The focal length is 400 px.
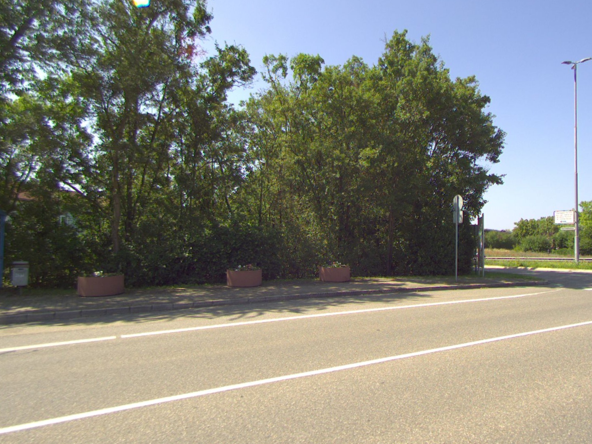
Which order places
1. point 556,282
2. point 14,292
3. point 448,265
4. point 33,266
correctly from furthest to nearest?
point 448,265 > point 556,282 > point 33,266 > point 14,292

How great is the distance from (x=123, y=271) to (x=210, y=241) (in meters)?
2.99

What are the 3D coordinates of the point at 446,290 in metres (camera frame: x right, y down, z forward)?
(4.76, 2.07, 12.51)

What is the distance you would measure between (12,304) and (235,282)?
230 inches

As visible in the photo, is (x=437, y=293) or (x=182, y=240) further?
(x=182, y=240)

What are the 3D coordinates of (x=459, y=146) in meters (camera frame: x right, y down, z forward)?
(8.19, -3.62, 19.94)

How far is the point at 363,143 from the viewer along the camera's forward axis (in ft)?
55.0

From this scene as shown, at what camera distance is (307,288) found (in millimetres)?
12412

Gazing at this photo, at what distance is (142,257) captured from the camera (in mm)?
14391

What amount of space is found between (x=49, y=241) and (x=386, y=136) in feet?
42.4

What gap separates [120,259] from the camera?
1358 cm

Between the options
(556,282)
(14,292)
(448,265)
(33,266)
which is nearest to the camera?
(14,292)

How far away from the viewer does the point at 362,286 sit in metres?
12.9

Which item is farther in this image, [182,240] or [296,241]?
[296,241]

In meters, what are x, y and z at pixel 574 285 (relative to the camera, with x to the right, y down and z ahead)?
(9.80, 2.14, 13.73)

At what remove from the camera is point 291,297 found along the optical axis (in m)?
11.3

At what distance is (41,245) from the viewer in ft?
46.1

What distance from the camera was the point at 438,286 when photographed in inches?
557

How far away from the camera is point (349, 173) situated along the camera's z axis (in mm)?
18311

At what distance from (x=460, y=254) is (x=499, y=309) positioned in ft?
39.0

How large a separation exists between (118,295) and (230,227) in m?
4.80

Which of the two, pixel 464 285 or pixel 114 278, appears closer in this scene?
pixel 114 278

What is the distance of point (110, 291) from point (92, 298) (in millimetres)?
1203
